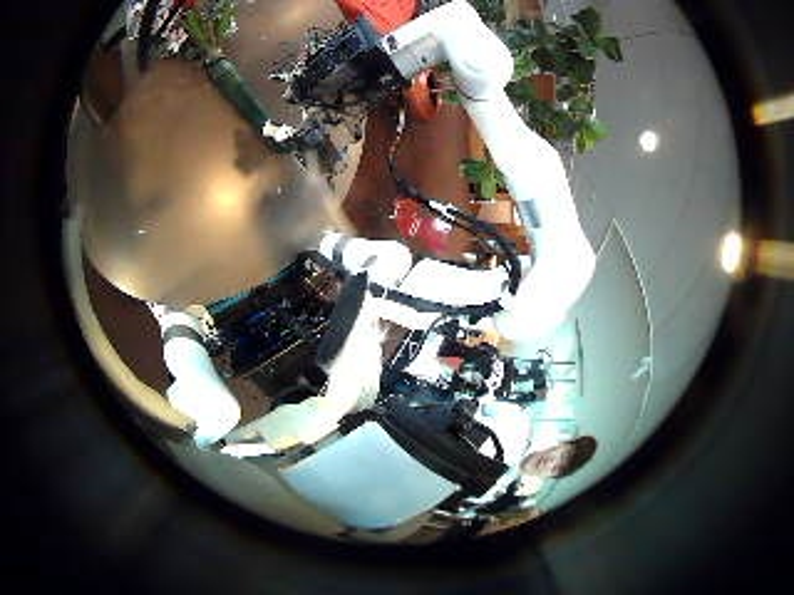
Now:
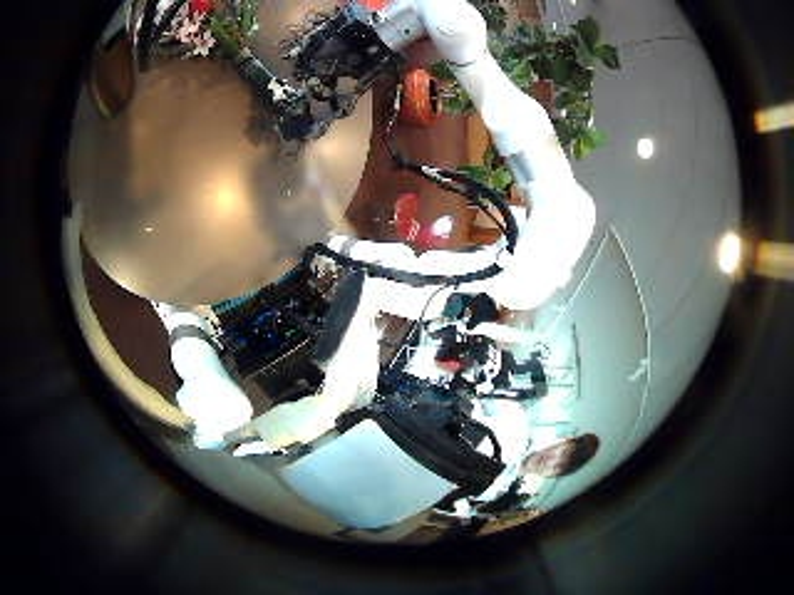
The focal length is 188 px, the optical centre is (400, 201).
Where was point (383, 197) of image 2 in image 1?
[381, 195]
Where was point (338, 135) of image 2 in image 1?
hidden
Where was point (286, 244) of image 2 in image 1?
[283, 243]
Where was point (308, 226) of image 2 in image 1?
[305, 226]
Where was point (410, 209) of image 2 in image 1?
[410, 208]
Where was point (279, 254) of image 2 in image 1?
[276, 253]
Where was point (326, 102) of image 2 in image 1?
moved
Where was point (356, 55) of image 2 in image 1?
moved
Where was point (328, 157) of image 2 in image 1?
hidden
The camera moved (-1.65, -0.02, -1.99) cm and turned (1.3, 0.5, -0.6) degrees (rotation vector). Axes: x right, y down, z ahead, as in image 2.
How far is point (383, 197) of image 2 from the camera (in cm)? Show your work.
Match in image 1: (381, 195)
Lens distortion: small
With the camera's turn undone = (381, 195) rotated by (-1.3, -0.5, 0.6) degrees = (379, 199)
Parallax in x = 379 - 383 = -4 px, too small to triangulate
Depth: about 206.5 cm
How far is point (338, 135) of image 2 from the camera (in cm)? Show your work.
Match in image 1: hidden, so can't triangulate
Depth: about 50.9 cm
